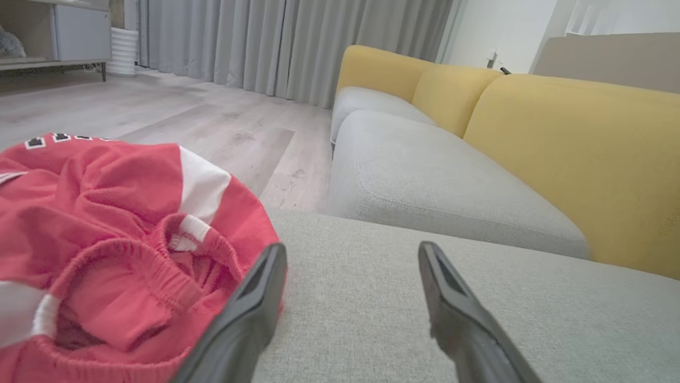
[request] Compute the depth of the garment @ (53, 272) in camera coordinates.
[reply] 0.16 m
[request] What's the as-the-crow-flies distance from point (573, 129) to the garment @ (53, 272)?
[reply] 1.12 m
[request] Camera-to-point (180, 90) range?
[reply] 2.82 m
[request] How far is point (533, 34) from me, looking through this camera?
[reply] 1.77 m
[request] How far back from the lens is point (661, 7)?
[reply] 1.33 m
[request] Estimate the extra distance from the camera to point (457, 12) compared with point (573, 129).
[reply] 2.20 m
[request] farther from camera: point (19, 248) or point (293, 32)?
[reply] Point (293, 32)
